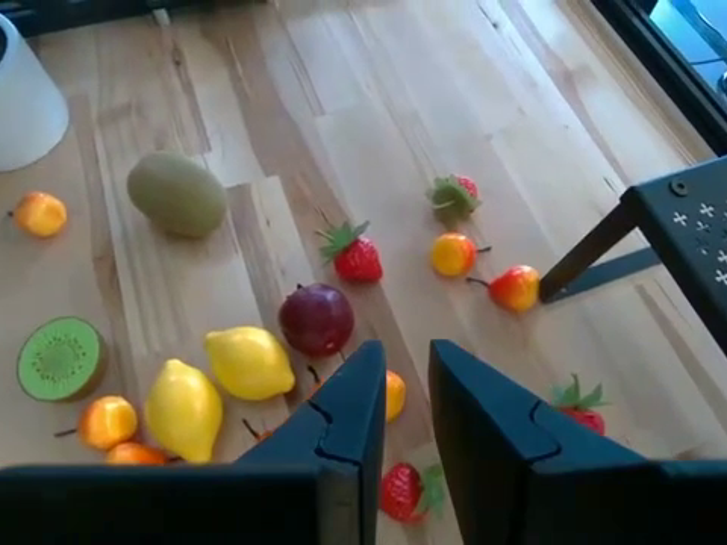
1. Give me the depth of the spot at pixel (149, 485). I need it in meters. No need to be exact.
0.03 meters
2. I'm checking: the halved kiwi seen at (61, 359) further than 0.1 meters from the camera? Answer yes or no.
Yes
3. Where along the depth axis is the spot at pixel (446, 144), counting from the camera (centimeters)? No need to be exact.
41 centimeters
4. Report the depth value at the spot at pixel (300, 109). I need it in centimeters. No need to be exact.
42 centimeters
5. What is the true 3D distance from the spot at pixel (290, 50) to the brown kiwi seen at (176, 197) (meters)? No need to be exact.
0.21 meters
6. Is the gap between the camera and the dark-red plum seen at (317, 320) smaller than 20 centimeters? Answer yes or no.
No
